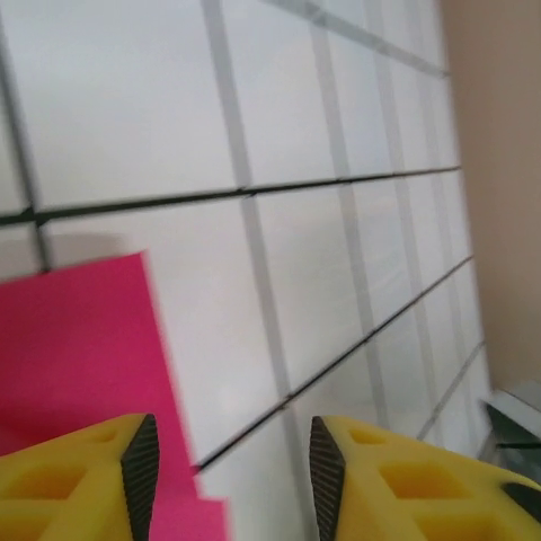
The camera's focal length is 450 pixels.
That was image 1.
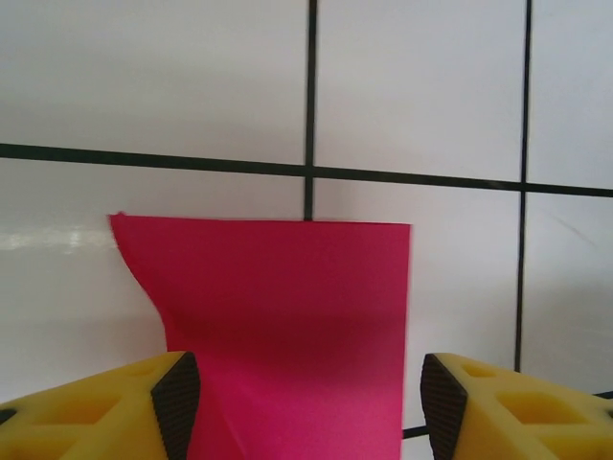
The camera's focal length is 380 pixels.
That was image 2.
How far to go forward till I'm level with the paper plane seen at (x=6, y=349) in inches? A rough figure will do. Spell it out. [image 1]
one inch
